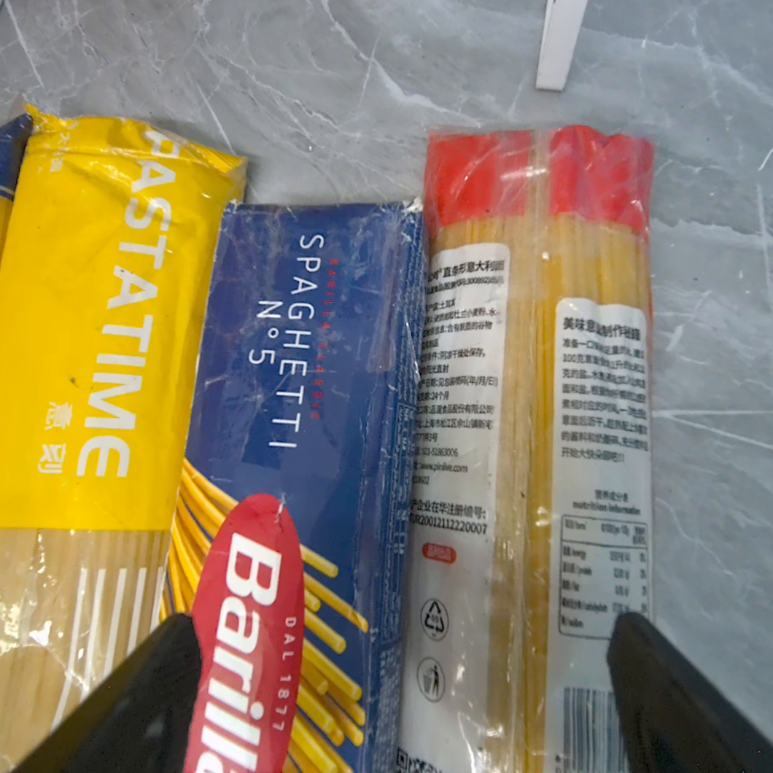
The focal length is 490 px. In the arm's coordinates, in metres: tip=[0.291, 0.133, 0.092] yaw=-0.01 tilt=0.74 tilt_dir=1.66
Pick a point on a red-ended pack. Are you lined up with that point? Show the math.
Red-ended pack: pixel (538, 389)
Spot straight below the gripper: (422, 586)
Error right in the picture ≈ 0.037 m
Error up in the picture ≈ 0.055 m
Picture right, in the arm's axes = (cos(yaw), sin(yaw)) = (cos(-0.01), sin(-0.01)) = (1.000, -0.010)
Picture up, in the arm's axes = (-sin(yaw), cos(yaw)) = (0.010, 1.000)
Move = error right * picture right + error up * picture up = 0.037 * (1.000, -0.010) + 0.055 * (0.010, 1.000) = (0.038, 0.055) m
New position = tip + move = (0.291, 0.133) + (0.038, 0.055) = (0.329, 0.188) m
Length of the move = sqrt(0.038^2 + 0.055^2) = 0.067 m
Lined up (within 0.02 m)? 0.067 >= 0.02, so no
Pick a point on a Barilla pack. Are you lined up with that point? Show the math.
Barilla pack: pixel (305, 389)
Spot straight below the gripper: (422, 586)
Error right in the picture ≈ -0.035 m
Error up in the picture ≈ 0.056 m
Picture right, in the arm's axes = (cos(yaw), sin(yaw)) = (cos(-0.01), sin(-0.01)) = (1.000, -0.010)
Picture up, in the arm's axes = (-sin(yaw), cos(yaw)) = (0.010, 1.000)
Move = error right * picture right + error up * picture up = -0.035 * (1.000, -0.010) + 0.056 * (0.010, 1.000) = (-0.034, 0.056) m
New position = tip + move = (0.291, 0.133) + (-0.034, 0.056) = (0.257, 0.189) m
Length of the move = sqrt((-0.034)^2 + 0.056^2) = 0.066 m
Lined up (within 0.02 m)? 0.066 >= 0.02, so no
